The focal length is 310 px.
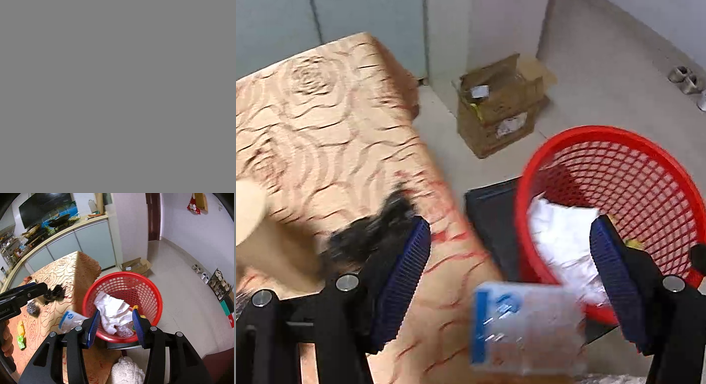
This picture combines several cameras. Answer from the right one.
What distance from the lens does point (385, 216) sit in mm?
201

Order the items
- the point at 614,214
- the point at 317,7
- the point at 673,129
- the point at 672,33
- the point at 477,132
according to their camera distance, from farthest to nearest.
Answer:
the point at 672,33
the point at 673,129
the point at 477,132
the point at 317,7
the point at 614,214

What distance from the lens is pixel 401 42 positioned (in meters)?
1.019

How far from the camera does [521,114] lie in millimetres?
1019

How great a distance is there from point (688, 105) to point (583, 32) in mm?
748

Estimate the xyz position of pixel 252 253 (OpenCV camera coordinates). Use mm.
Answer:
(-130, 41, 150)

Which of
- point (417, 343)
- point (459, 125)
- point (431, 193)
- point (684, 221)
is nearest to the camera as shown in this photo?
point (417, 343)

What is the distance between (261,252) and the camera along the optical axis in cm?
15.4

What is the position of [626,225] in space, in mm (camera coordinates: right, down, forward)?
(207, 51, 380)

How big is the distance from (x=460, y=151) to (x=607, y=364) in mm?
860

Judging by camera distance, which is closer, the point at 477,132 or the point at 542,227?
the point at 542,227

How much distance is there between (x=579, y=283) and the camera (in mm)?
305

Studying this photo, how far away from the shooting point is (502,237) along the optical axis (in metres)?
0.435

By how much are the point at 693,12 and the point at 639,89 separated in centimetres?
64.3

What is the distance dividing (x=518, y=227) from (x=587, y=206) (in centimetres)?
19.8

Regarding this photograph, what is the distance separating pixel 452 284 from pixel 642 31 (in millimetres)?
2025

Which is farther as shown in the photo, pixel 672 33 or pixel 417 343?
pixel 672 33

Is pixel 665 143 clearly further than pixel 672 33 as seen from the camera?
No

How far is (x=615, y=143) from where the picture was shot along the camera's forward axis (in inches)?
12.34

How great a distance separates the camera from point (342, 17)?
2.615ft

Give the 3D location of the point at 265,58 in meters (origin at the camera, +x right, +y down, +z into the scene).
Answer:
(-0.652, -0.372, 0.736)

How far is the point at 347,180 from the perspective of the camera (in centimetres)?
26.0

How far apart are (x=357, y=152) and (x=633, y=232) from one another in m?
0.345
